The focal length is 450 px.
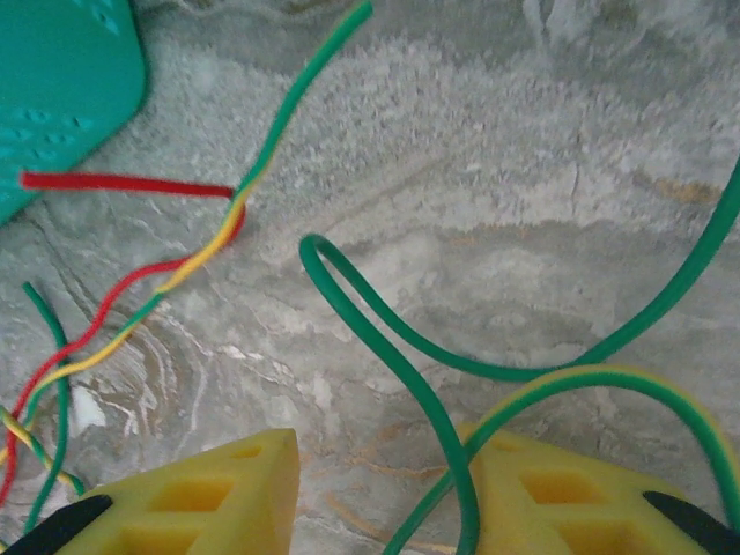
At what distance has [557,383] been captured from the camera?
0.09 metres

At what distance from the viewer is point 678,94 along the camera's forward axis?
0.09m

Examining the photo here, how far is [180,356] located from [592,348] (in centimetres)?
11.8

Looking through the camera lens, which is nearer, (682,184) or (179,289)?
(682,184)

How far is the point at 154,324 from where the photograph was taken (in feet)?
0.49

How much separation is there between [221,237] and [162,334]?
0.04m

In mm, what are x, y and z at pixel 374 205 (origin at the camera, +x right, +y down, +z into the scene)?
(1, -18, 115)

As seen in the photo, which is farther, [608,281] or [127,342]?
[127,342]

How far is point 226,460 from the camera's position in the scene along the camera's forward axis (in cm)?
7.5

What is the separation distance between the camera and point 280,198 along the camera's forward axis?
0.13 meters

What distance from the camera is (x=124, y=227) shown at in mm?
158

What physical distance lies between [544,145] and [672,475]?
70 mm

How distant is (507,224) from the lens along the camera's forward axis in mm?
100

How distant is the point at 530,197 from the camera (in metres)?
0.10

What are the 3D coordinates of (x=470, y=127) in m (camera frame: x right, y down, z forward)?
(0.023, -0.035, 0.104)

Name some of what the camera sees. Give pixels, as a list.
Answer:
- green cable (399, 370)
- green-and-yellow strand (601, 375)

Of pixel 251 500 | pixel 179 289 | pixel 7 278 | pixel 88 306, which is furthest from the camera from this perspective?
pixel 7 278

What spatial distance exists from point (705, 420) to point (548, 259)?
0.133ft
